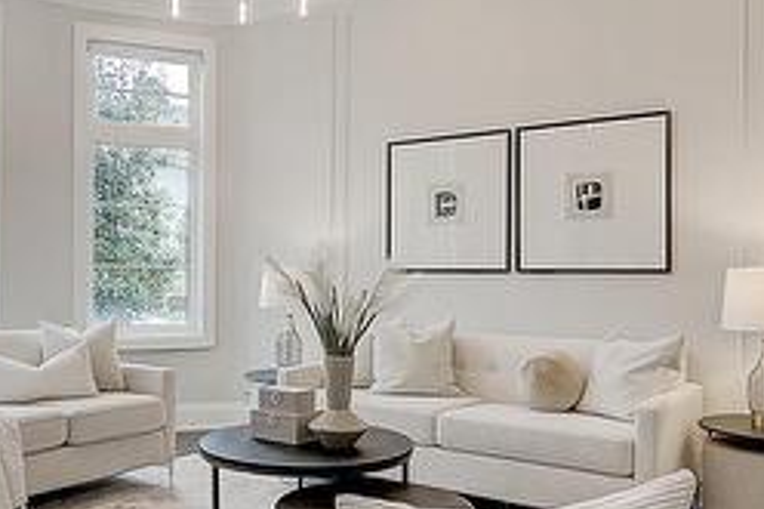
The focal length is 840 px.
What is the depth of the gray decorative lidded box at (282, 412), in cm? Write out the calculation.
Edge pixels: (249, 415), (315, 415)
Real size ≈ 25.5 cm
Size in the image = 315 - 249 = 66 px
Distance = focal length · real size / size in the image = 840 · 25.5 / 66 = 324.5 cm
